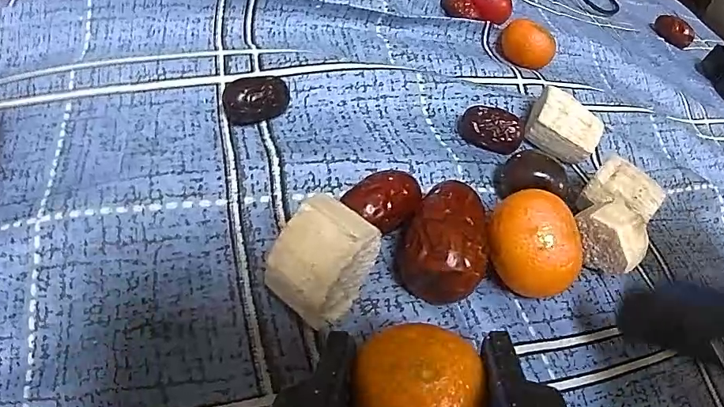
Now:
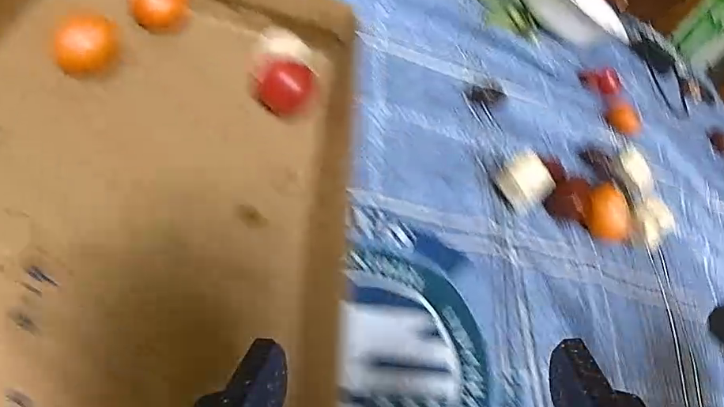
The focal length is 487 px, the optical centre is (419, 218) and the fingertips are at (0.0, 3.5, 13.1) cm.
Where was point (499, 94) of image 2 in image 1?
[275, 89]
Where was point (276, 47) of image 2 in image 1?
out of view
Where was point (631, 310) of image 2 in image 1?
[627, 398]
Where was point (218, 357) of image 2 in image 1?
out of view
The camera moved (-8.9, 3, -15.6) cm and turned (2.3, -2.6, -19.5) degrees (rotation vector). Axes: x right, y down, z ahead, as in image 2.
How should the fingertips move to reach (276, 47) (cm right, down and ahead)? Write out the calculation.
In image 1: out of view, so can't triangulate
Depth ≈ 24.3 cm
Right of the camera ≈ -7.7 cm
Down from the camera ≈ -9.2 cm
From the fingertips = (right, down, depth) - fingertips = (-7.7, -9.2, 24.3) - (0.0, 3.5, 13.1) = (-7.7, -12.7, 11.2) cm
Between the fingers? no
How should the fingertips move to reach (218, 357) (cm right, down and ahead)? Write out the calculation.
In image 1: out of view, so can't triangulate
Depth ≈ 16.3 cm
Right of the camera ≈ -7.4 cm
Down from the camera ≈ 5.1 cm
From the fingertips = (right, down, depth) - fingertips = (-7.4, 5.1, 16.3) - (0.0, 3.5, 13.1) = (-7.4, 1.6, 3.2) cm
Between the fingers? no
